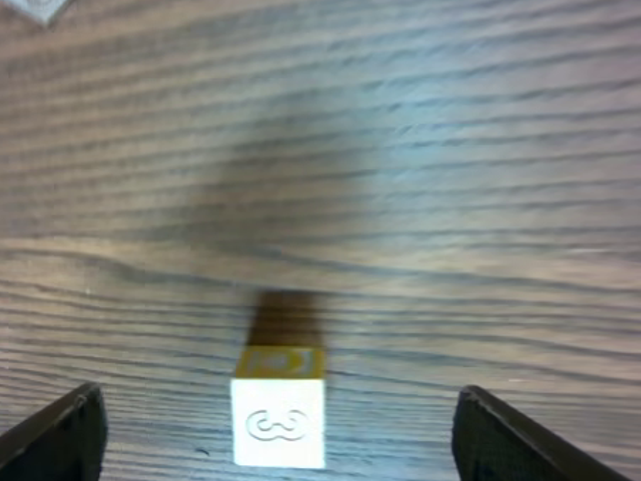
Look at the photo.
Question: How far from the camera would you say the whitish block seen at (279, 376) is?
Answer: approximately 14.6 centimetres

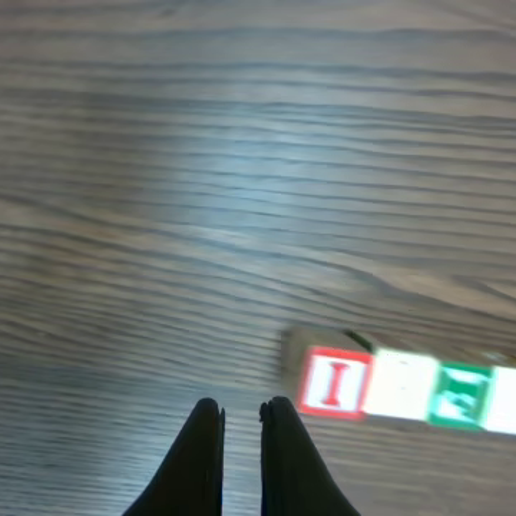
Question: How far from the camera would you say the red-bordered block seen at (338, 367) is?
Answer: approximately 19.7 centimetres

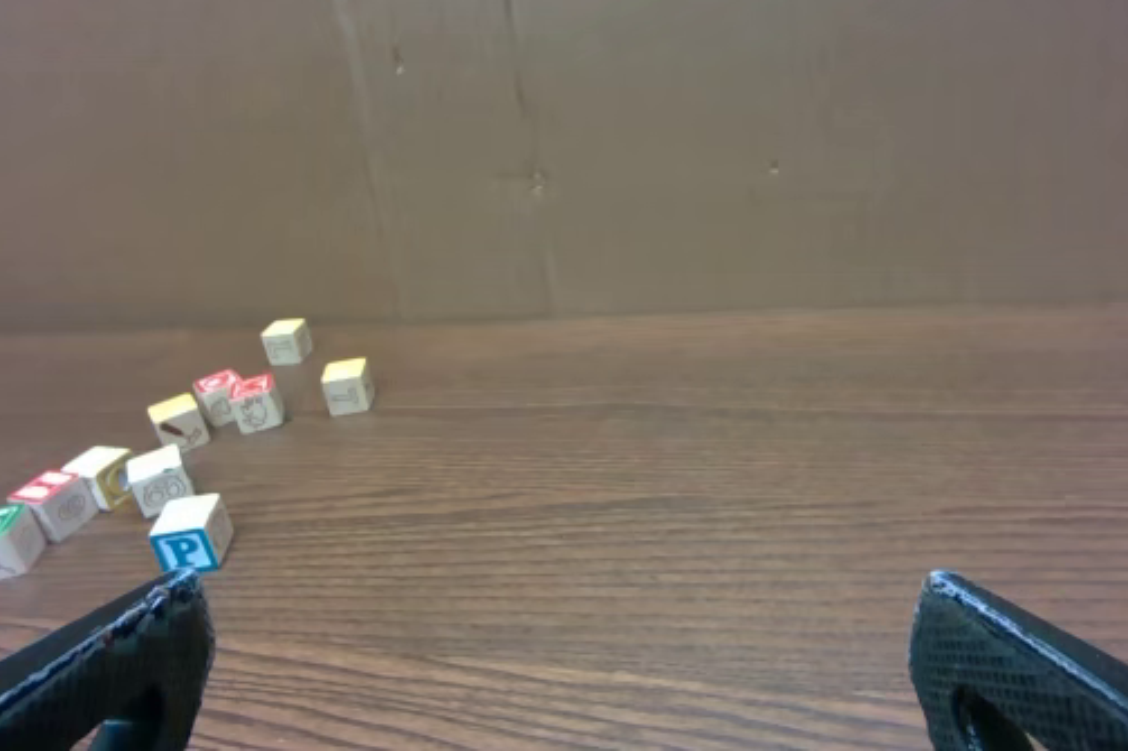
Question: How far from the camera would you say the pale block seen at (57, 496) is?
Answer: approximately 43.5 centimetres

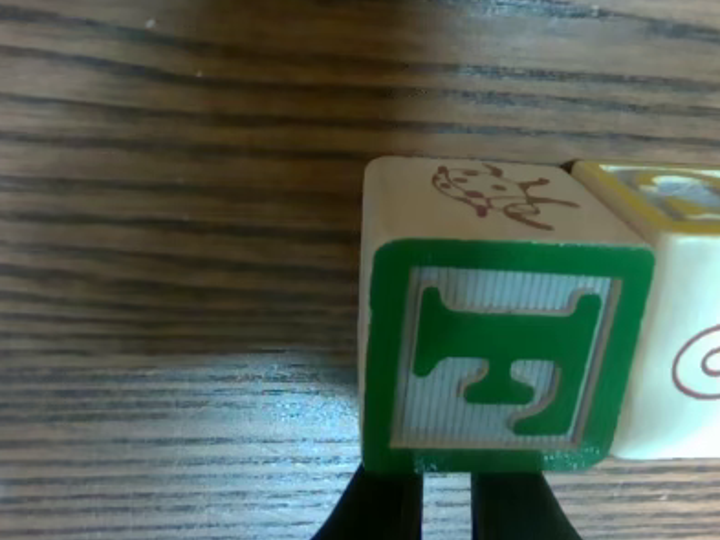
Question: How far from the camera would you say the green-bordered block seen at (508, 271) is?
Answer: approximately 6.0 centimetres

